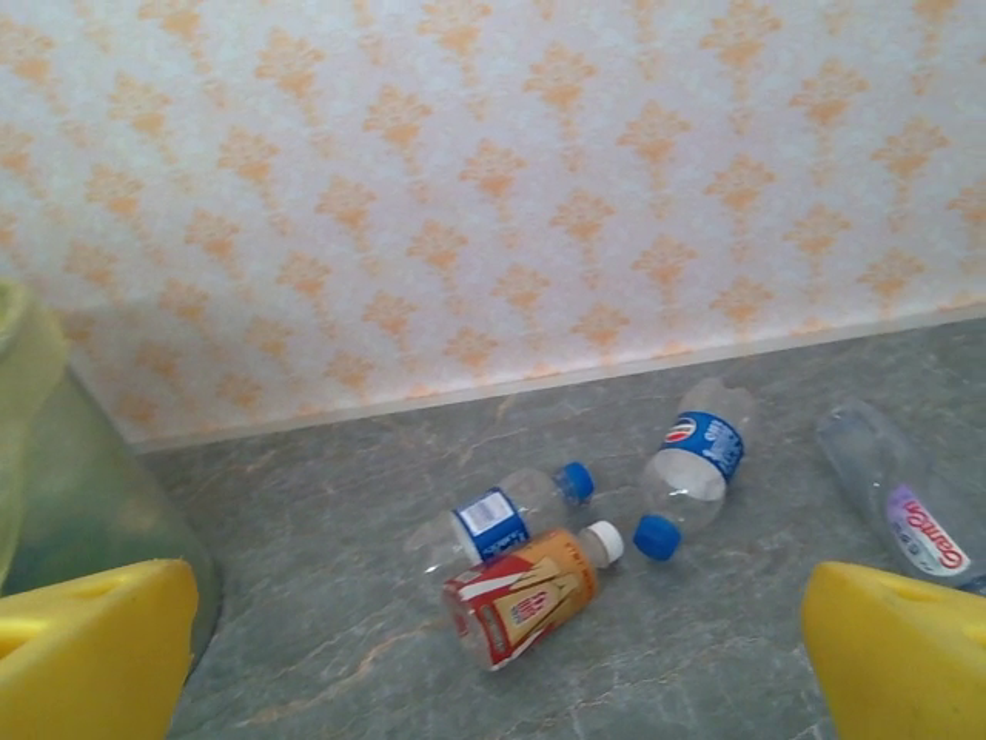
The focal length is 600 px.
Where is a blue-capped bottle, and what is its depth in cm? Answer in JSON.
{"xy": [697, 461], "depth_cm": 44.4}
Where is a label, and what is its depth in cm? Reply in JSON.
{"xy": [515, 597], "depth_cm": 38.5}
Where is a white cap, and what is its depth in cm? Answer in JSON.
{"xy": [604, 531], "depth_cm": 44.2}
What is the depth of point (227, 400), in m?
0.717
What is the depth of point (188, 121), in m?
0.524
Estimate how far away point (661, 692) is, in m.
0.376
